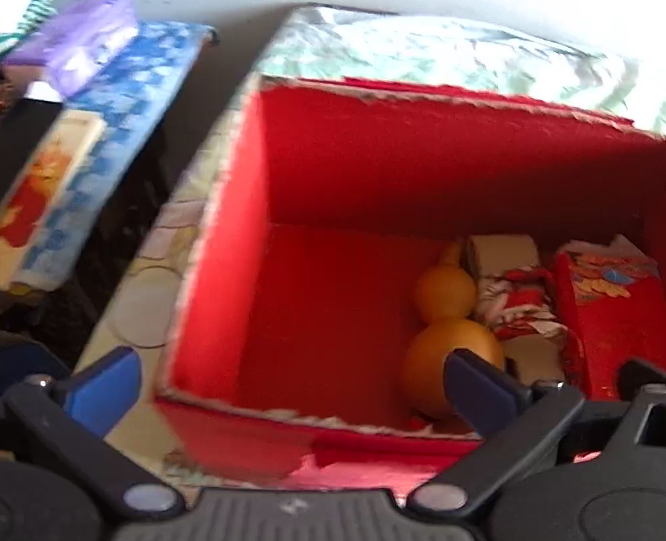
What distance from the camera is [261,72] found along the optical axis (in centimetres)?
48.5

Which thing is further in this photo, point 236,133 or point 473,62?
point 473,62

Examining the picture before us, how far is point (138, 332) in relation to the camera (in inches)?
12.16

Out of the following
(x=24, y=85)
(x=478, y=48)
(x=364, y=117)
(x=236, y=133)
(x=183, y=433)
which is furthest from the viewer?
(x=478, y=48)

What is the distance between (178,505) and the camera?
6.0 centimetres

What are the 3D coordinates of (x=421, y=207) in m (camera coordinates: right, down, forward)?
(0.060, -0.042, 0.332)

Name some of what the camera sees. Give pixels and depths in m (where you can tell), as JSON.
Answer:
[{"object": "gourd", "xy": [439, 311]}, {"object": "purple pack", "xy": [84, 36], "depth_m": 0.457}, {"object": "side desk", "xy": [143, 83], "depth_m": 0.473}, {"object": "picture book", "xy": [44, 190], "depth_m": 0.388}, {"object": "box", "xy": [229, 255]}]

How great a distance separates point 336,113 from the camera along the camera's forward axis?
0.27 m

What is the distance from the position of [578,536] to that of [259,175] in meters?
0.28

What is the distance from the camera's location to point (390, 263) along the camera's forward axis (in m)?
0.35

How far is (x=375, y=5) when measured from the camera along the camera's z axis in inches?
22.72

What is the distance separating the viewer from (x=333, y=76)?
48.0cm

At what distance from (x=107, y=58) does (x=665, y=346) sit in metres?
0.62

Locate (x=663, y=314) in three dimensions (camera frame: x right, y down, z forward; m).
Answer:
(0.224, 0.034, 0.279)

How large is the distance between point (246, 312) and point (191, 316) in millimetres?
129

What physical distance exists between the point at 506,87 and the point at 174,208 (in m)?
0.36

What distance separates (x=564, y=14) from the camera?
52.2 cm

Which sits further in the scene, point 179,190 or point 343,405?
point 179,190
